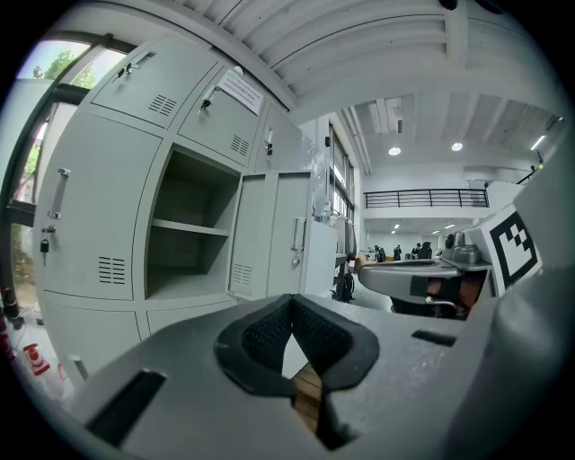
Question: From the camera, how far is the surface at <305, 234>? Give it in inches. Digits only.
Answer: 14.6

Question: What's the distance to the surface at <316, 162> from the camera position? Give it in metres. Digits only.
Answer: 0.991

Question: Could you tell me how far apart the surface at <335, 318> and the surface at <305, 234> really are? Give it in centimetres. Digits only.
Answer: 31.0

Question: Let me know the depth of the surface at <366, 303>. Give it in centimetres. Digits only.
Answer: 190.1

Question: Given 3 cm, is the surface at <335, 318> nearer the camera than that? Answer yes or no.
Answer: no

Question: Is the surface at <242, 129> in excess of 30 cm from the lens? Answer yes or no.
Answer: yes

